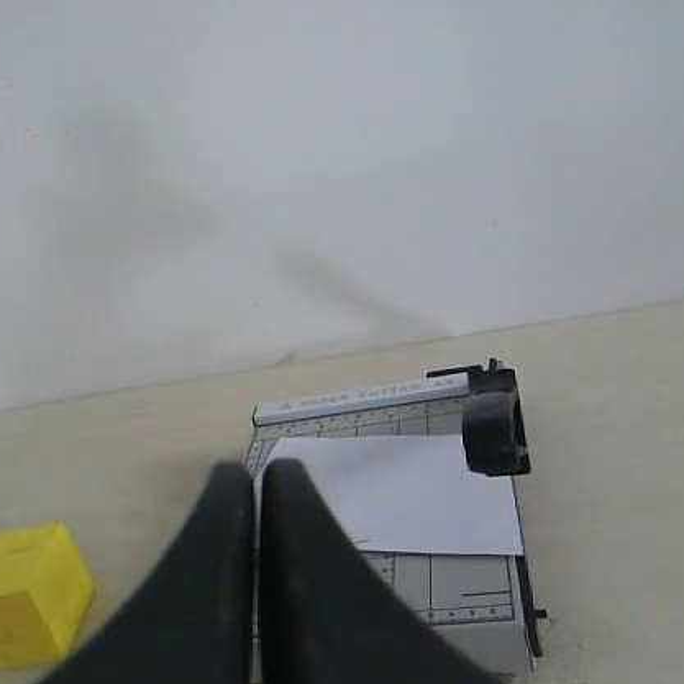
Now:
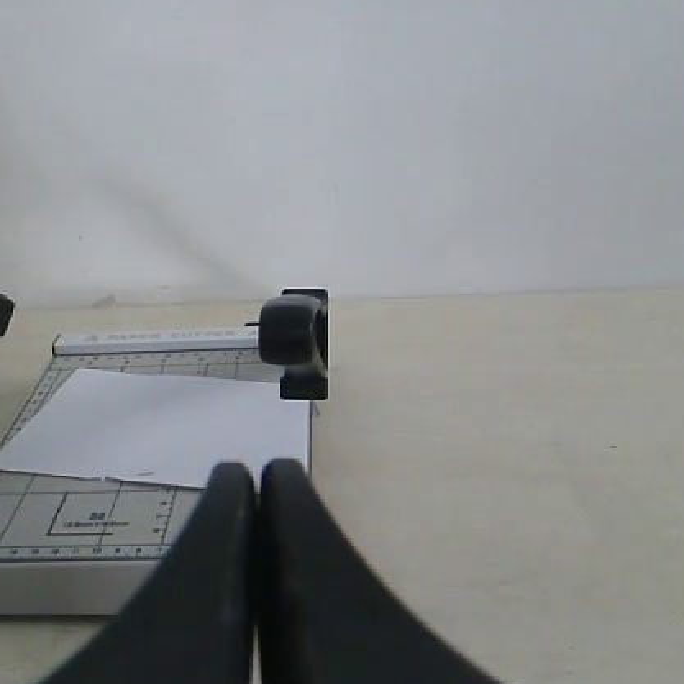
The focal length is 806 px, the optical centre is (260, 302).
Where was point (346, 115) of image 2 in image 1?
[495, 153]
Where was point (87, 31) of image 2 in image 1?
[238, 122]
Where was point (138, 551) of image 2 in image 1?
hidden
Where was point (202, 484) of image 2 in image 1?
[424, 549]
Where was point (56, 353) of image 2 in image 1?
[256, 424]
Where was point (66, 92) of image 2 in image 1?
[226, 179]
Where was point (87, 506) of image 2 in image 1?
hidden
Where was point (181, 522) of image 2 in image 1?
[412, 589]
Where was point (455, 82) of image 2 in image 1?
[604, 103]
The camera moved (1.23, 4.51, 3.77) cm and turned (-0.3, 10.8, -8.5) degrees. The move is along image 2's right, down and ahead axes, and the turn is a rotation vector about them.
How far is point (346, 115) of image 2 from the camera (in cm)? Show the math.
Match in image 1: (495, 153)
Lens distortion: small
Corrected for the turn = (495, 153) rotated by (0.3, -10.8, 8.5) degrees = (356, 178)
Shift in y = 178 − 115 = 63 px
Pixels from centre = 178 − 302 = -124 px
Depth = (focal length × move down − pixels from centre × move ahead) ÷ shift = (806 × 4.51 − (-124) × 3.77) ÷ 63 = (3635.06 − (-467.48)) ÷ 63 = 4102.54 ÷ 63 = 65.1 cm
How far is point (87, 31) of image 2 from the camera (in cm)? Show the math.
Match in image 1: (238, 122)
Lens distortion: small
Corrected for the turn = (238, 122) rotated by (0.3, -10.8, 8.5) degrees = (112, 101)
Shift in y = 101 − 31 = 70 px
Pixels from centre = 101 − 302 = -201 px
Depth = (focal length × move down − pixels from centre × move ahead) ÷ shift = (806 × 4.51 − (-201) × 3.77) ÷ 70 = (3635.06 − (-757.77)) ÷ 70 = 4392.83 ÷ 70 = 62.8 cm
